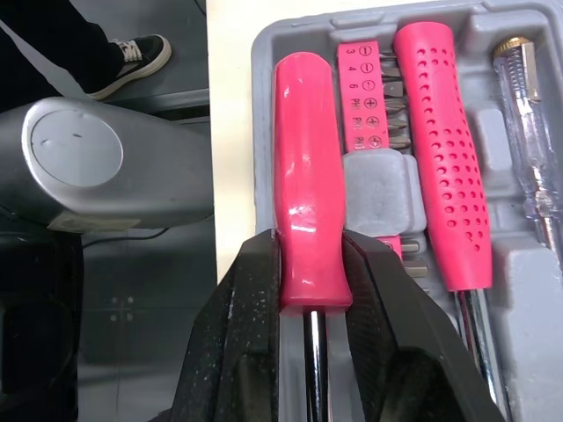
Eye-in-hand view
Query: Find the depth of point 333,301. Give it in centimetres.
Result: Somewhere near 8.2 centimetres.
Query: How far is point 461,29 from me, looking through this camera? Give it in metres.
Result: Roughly 0.134 metres.
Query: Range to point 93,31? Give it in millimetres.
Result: It's about 854 millimetres away.
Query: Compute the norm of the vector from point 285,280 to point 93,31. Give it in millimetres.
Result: Best guess: 1016 millimetres.
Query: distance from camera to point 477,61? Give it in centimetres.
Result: Point 477,61 sits about 13.6 centimetres away.
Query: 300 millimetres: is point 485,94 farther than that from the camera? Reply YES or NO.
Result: NO
